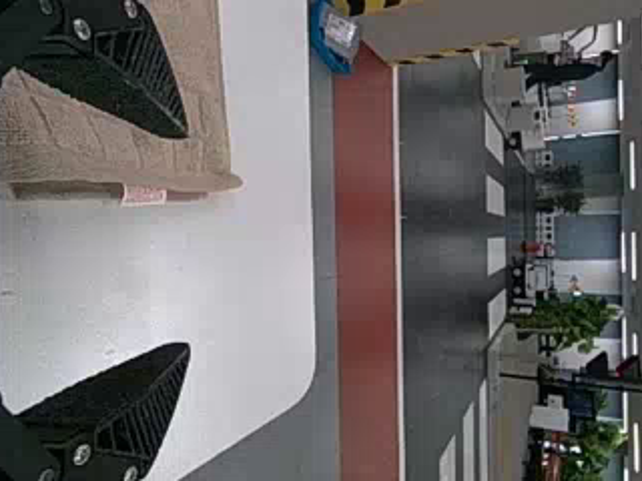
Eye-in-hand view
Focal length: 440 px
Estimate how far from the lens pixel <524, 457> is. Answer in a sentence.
It's about 29.8 ft away.
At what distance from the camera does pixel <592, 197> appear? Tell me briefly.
Estimated at 42.3 ft.
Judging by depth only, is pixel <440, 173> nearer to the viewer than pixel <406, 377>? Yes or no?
No
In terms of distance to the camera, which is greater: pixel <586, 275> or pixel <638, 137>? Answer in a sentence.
Pixel <586, 275> is the more distant one.
